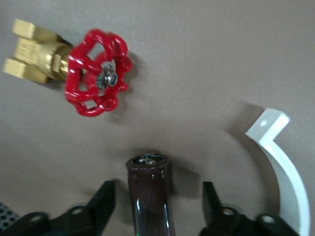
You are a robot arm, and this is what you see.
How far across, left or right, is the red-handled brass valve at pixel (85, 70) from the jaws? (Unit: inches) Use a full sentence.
The horizontal offset in the image from the tool tip to the red-handled brass valve at pixel (85, 70) is 1.3 in left.
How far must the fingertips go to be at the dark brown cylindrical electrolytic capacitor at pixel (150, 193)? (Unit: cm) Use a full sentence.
The straight-line distance between the gripper tips and the dark brown cylindrical electrolytic capacitor at pixel (150, 193) is 3.8 cm.
